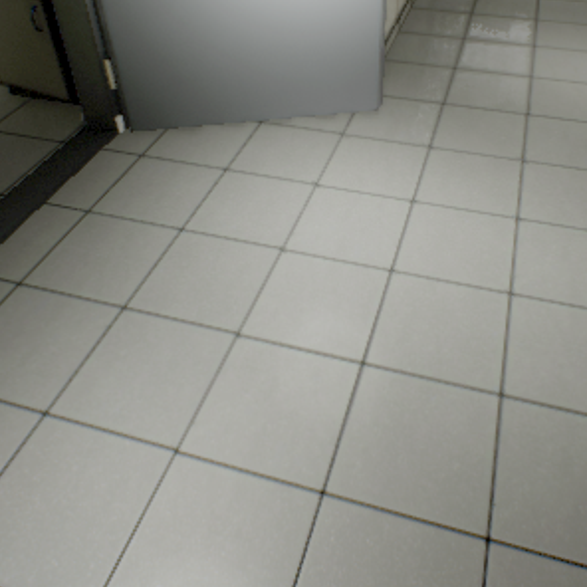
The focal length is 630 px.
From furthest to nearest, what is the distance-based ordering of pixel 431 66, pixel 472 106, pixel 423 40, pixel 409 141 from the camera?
pixel 423 40 → pixel 431 66 → pixel 472 106 → pixel 409 141

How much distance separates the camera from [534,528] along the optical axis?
1.98 metres

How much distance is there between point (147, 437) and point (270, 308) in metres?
0.67

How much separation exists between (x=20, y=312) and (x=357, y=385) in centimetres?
140

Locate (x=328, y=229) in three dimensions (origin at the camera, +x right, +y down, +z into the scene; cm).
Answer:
(17, -32, 295)

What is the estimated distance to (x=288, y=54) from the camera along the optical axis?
10.8 ft

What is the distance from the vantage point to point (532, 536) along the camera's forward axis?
77.4 inches

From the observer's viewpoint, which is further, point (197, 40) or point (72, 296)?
point (197, 40)

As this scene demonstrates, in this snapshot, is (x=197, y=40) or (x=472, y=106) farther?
(x=472, y=106)

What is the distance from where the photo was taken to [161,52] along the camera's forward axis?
127 inches

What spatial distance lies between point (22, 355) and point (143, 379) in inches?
19.4

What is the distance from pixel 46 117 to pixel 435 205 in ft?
7.81

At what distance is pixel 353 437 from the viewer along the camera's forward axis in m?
2.22

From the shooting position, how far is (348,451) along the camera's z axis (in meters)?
2.19

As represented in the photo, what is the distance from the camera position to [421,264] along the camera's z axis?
2.75 m

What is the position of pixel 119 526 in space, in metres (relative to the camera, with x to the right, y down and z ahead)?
(-0.50, 0.66, 2.09)

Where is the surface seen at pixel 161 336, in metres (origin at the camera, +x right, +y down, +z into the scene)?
(-0.50, 0.14, 2.57)

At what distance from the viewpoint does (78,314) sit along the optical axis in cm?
268

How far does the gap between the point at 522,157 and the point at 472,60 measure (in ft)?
3.90

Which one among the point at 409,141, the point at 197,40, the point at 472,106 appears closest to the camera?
the point at 197,40

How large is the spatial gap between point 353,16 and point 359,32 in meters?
0.10

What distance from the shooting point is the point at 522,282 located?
8.67ft
